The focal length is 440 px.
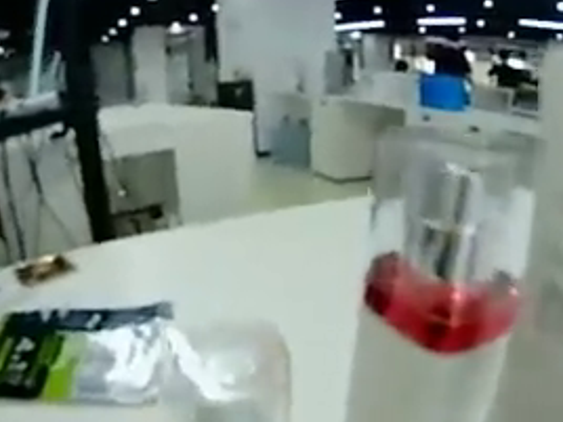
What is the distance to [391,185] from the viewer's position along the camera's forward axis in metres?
0.113

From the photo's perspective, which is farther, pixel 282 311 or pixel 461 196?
pixel 282 311

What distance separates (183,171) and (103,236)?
1196mm

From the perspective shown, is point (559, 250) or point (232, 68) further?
point (232, 68)

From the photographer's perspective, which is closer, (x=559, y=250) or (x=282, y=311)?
(x=559, y=250)

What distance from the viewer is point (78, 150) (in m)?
0.733

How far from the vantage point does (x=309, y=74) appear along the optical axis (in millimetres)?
4254

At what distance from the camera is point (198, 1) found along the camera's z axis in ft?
16.433

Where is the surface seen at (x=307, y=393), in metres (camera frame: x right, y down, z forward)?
(0.017, 0.108, 0.247)

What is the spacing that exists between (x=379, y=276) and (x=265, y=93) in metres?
4.306

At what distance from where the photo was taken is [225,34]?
4.350 meters

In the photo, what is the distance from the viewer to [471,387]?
96 millimetres

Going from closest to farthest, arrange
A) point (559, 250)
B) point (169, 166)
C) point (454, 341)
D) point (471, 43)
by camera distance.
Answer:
point (559, 250) → point (454, 341) → point (169, 166) → point (471, 43)

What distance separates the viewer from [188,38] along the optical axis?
510.9 centimetres

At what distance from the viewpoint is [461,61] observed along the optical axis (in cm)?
418.7

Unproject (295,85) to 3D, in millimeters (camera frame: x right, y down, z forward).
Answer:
(153, -1279, 4328)

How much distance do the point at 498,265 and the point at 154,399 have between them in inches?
8.48

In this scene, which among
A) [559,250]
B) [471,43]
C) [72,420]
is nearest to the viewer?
[559,250]

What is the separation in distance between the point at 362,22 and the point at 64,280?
18.498 ft

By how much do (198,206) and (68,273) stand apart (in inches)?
64.16

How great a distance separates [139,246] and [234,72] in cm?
416.5

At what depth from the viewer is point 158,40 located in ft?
16.526

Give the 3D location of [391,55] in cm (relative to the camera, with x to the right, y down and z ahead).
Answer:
(136.6, -195.7, 511.1)
